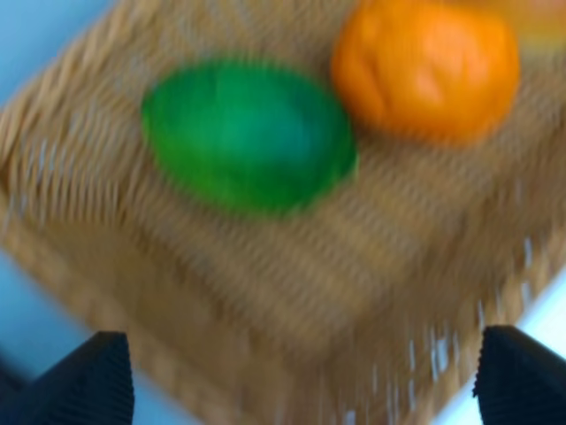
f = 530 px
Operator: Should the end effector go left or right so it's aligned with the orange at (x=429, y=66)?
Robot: right
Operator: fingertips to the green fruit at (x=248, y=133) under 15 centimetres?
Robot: yes
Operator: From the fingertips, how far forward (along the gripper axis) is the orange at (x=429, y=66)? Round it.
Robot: 7 centimetres
